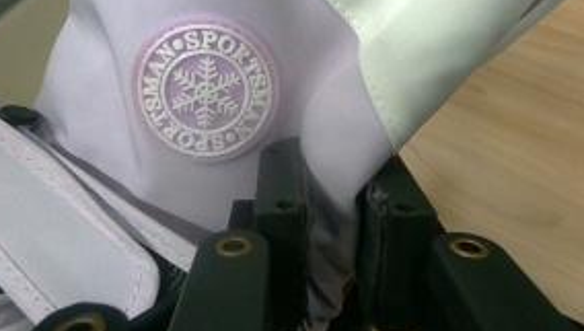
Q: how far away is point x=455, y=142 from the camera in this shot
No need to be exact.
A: approximately 28 cm
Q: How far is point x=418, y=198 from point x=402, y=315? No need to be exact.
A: approximately 2 cm
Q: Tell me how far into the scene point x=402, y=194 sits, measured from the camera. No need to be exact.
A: approximately 8 cm
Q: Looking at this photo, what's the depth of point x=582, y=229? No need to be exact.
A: approximately 24 cm
